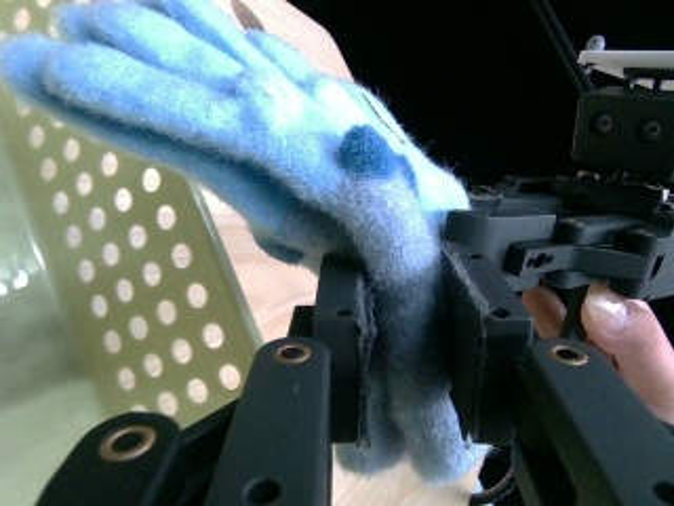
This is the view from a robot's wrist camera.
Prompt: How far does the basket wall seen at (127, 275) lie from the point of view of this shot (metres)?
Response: 0.176 metres

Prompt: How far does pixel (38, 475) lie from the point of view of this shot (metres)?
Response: 0.163 metres

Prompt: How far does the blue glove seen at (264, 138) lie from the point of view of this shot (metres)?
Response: 0.085 metres

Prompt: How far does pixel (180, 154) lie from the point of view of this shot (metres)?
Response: 0.092 metres

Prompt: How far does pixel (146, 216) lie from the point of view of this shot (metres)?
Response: 0.171 metres

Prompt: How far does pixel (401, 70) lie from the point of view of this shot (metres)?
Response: 1.169 metres

